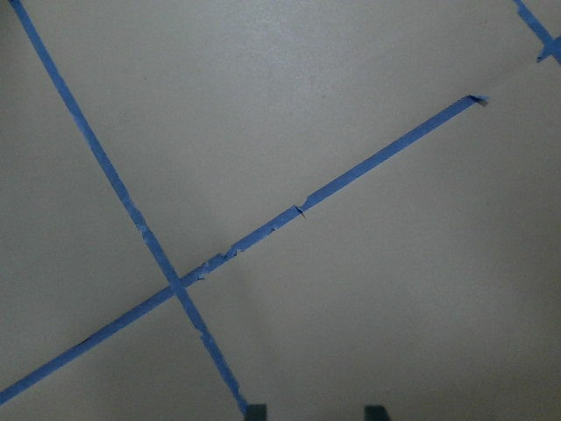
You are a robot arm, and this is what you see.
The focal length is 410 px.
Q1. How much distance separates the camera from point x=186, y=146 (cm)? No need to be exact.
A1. Somewhere near 38 cm.

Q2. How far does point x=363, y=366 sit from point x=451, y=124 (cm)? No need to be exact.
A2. Around 22 cm, point to point.

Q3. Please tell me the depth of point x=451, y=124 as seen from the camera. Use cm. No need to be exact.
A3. The depth is 36 cm.

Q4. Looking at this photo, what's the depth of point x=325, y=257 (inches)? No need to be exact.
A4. The depth is 14 in.

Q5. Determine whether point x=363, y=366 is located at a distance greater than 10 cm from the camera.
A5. Yes

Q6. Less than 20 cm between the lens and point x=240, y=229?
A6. No

